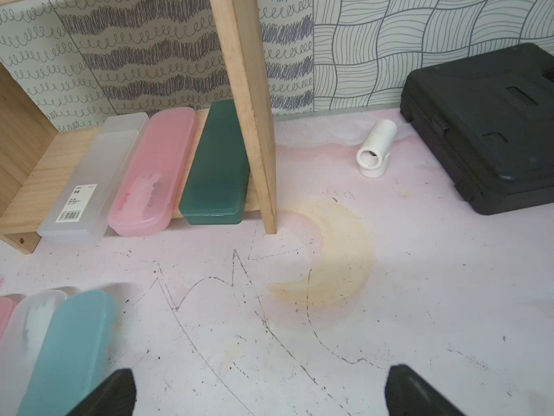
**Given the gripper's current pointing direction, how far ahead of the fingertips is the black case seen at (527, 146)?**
24.1 cm

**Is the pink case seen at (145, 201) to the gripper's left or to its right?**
left

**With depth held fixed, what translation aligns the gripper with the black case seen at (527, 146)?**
right 29.4 cm, then up 3.0 cm

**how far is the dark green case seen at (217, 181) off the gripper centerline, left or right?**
left 4.8 cm

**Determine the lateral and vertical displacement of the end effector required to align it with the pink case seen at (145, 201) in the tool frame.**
left 13.6 cm, then down 3.0 cm

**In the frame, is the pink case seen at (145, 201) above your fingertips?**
yes

